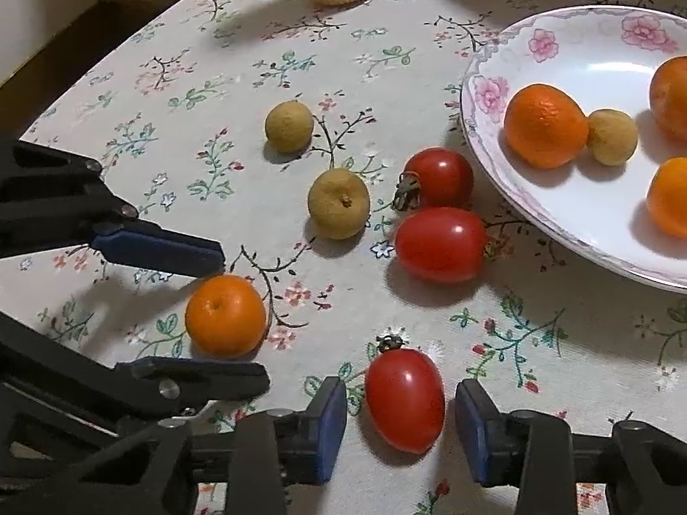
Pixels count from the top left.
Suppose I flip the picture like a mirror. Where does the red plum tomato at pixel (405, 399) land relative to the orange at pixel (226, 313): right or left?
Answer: Left
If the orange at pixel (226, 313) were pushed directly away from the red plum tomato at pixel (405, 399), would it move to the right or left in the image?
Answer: Left
